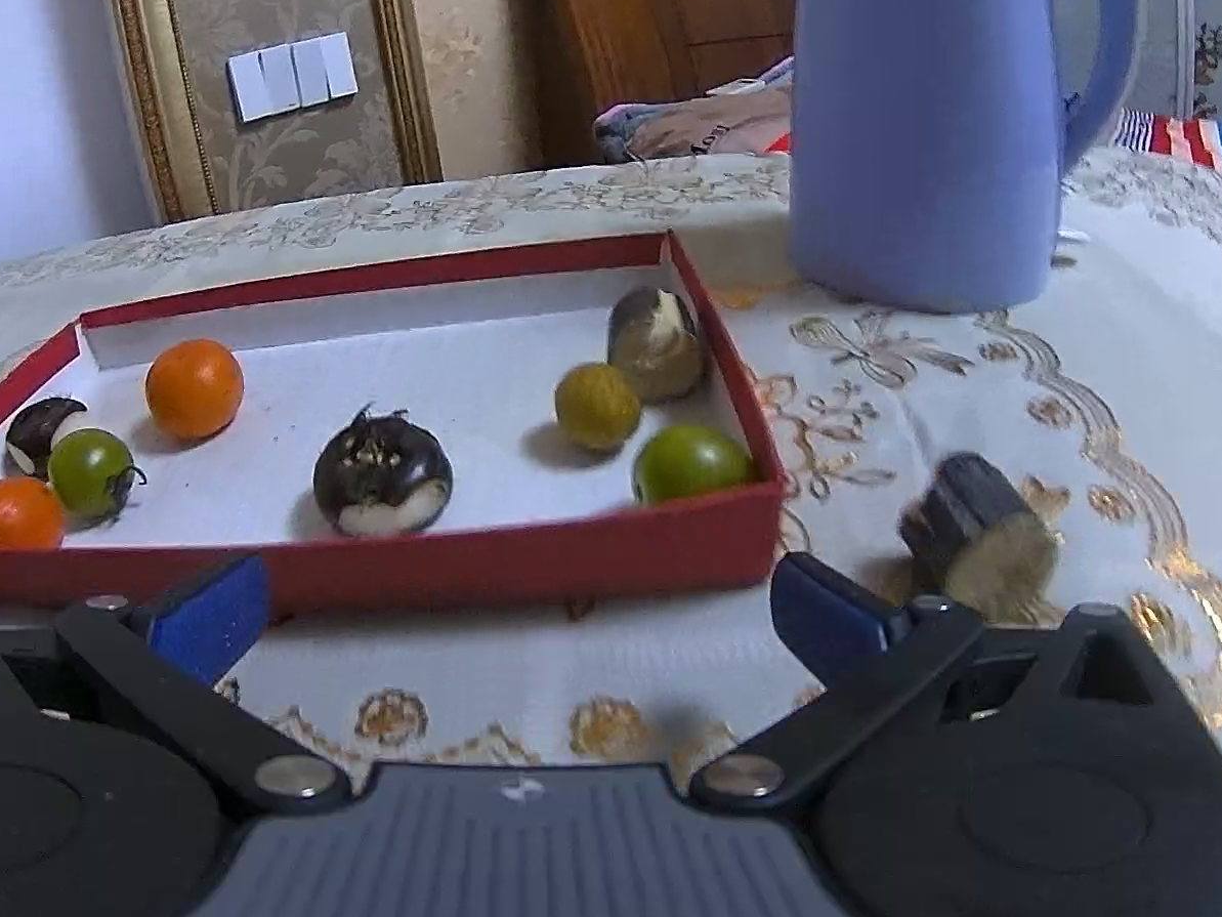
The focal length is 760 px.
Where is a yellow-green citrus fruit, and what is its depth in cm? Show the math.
Position in the image: (685, 458)
Edge pixels: (633, 470), (745, 449)
Span in the image = √((745 - 633)² + (470 - 449)²) = 114 px
Real span ≈ 3.1 cm
Depth = focal length × real span / span in the image = 760 × 3.1 / 114 = 20.7 cm
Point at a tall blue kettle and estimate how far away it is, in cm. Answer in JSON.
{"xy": [936, 139], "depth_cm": 28.7}
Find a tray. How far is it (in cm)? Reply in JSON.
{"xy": [464, 343], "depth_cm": 33.7}
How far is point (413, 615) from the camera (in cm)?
20.1
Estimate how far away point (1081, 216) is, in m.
0.396
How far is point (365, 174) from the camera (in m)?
1.038
